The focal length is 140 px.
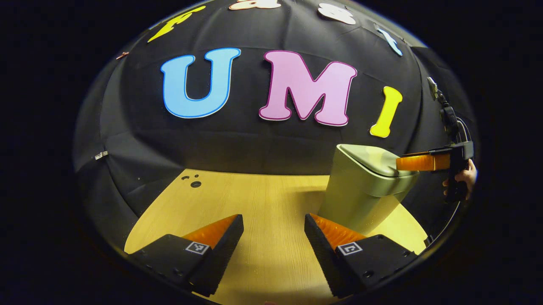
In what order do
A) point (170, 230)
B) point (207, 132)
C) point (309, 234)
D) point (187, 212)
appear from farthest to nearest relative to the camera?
point (207, 132)
point (187, 212)
point (170, 230)
point (309, 234)

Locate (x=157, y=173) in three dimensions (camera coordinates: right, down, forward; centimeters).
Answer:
(-66.7, 11.3, 57.8)

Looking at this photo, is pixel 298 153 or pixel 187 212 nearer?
pixel 187 212

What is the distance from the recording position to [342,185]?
29.5 centimetres

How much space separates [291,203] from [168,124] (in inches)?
24.50

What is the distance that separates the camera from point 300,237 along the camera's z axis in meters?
0.33

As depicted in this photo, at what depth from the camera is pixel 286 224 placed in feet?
1.24

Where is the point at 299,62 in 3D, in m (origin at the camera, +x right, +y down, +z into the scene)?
(0.093, -0.357, 0.346)

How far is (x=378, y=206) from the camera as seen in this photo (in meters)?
0.20

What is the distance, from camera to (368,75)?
34.6 cm

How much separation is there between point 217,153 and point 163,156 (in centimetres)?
32.9

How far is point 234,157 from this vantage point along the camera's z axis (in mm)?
565

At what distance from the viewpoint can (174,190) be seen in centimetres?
46.9

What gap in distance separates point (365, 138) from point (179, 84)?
78.7 cm

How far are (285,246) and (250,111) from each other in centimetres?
49.5

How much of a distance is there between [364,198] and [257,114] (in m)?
0.42

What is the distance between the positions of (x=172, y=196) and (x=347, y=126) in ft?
2.60

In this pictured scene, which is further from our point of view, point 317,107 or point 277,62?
point 317,107

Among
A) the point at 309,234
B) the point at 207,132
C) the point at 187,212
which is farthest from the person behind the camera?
the point at 207,132

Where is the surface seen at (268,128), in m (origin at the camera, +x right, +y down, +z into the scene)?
(-0.012, -0.114, 0.486)

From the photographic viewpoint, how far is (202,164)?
23.31 inches

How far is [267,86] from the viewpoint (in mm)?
394

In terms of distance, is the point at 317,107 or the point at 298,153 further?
the point at 298,153
